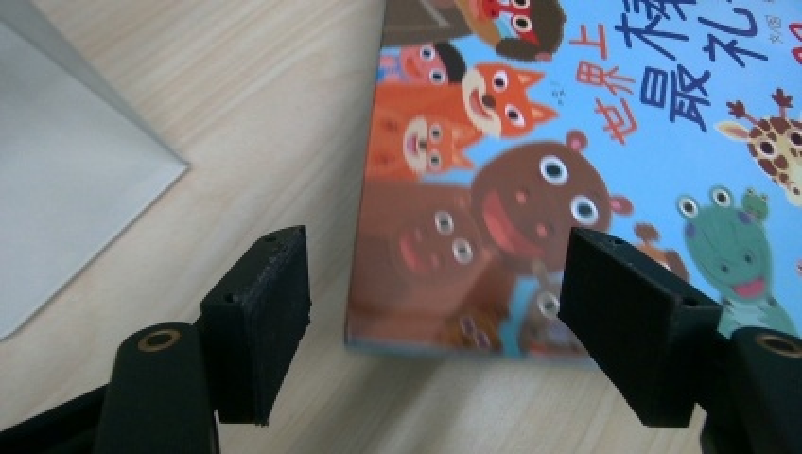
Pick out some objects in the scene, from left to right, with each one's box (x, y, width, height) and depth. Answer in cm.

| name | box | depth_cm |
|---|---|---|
| white paper envelope | [0, 0, 187, 339] | 14.8 |
| blue children's book | [346, 0, 456, 359] | 14.8 |

